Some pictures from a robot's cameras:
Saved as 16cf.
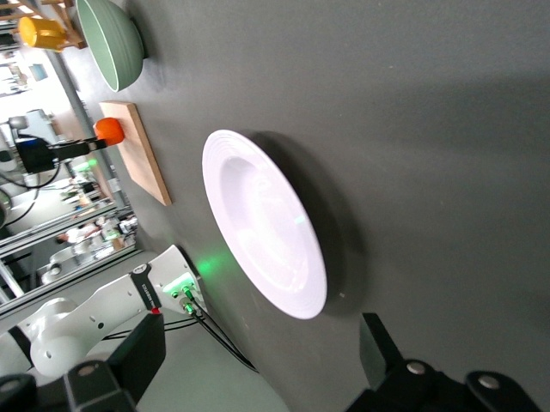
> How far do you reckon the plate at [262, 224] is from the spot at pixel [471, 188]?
0.253 m
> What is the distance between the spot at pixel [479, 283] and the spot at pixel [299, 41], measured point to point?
0.202 m
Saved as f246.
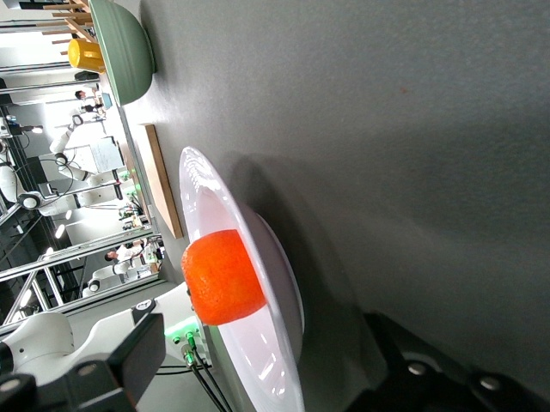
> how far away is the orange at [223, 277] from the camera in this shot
0.200 m
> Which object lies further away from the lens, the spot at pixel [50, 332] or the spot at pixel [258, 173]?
the spot at pixel [50, 332]
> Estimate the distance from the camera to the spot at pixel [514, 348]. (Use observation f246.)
0.089 m
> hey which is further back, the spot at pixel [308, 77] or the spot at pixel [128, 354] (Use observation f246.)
the spot at pixel [308, 77]
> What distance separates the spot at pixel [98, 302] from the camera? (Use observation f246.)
1.290 m
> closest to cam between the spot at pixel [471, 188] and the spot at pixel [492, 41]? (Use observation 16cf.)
the spot at pixel [492, 41]
